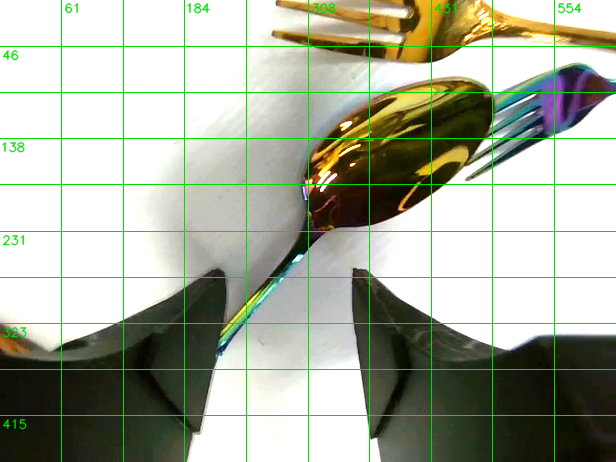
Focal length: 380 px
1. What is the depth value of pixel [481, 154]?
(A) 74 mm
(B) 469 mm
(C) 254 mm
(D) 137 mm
D
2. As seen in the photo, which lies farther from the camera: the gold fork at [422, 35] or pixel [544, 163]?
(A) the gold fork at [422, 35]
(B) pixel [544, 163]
B
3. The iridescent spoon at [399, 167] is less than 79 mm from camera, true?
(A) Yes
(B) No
B
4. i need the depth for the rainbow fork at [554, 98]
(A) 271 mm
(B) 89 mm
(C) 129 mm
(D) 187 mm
C
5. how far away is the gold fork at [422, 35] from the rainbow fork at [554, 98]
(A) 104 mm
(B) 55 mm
B
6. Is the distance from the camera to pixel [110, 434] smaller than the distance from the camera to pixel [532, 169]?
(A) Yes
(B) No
A
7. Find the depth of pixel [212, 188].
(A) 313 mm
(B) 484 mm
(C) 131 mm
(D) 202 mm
C
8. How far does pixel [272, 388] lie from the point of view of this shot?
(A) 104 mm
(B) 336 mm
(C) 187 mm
C
